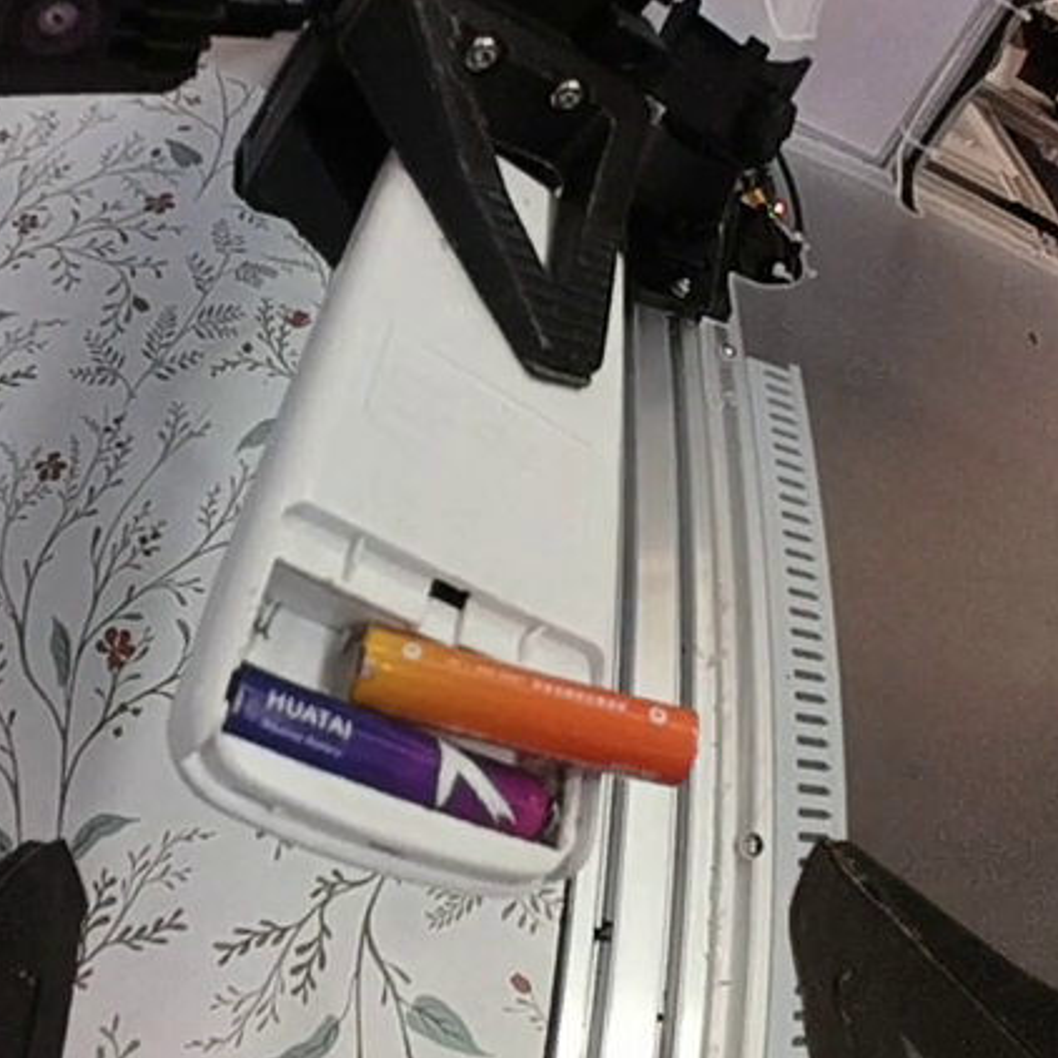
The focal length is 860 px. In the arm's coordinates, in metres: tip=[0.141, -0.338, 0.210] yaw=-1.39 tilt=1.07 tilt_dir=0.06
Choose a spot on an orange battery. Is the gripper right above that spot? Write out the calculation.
Orange battery: at (450, 690)
Spot straight below the gripper: (436, 908)
Offset right in the picture ≈ -0.002 m
Offset up in the picture ≈ 0.024 m
Picture right, in the arm's axes = (cos(yaw), sin(yaw)) = (cos(-1.39), sin(-1.39)) = (0.180, -0.984)
Picture up, in the arm's axes = (-sin(yaw), cos(yaw)) = (0.984, 0.180)
Move = offset right · picture right + offset up · picture up = -0.002 · (0.180, -0.984) + 0.024 · (0.984, 0.180) = (0.023, 0.006) m
Goal = tip + move = (0.141, -0.338) + (0.023, 0.006) = (0.164, -0.332) m
Distance to move = √(0.023² + 0.006²) = 0.024 m
Lined up (within 0.02 m)? 0.024 ≥ 0.02, so no
